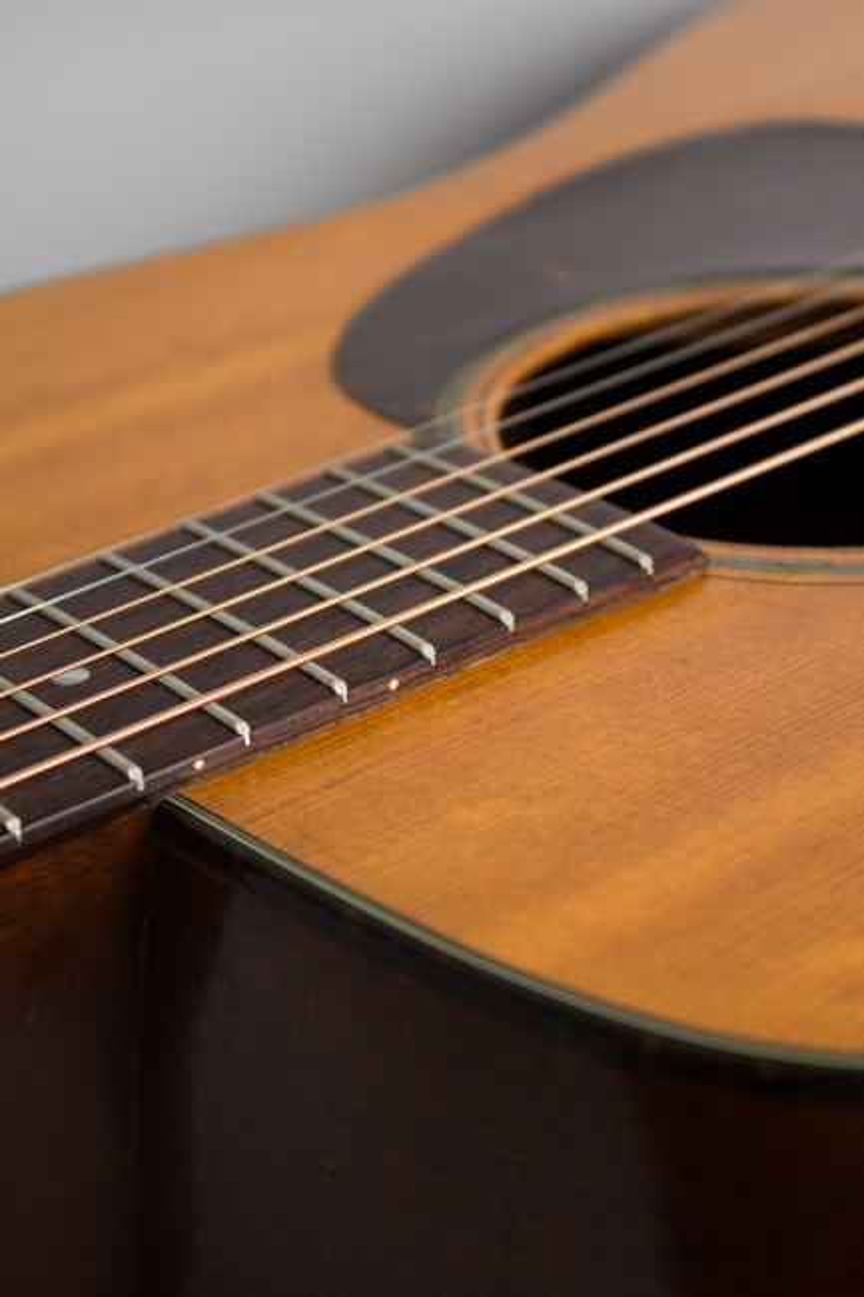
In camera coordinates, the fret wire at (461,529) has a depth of 31.8cm.
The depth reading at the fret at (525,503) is 32.5cm.
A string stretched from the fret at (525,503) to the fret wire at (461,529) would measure 1.3cm.
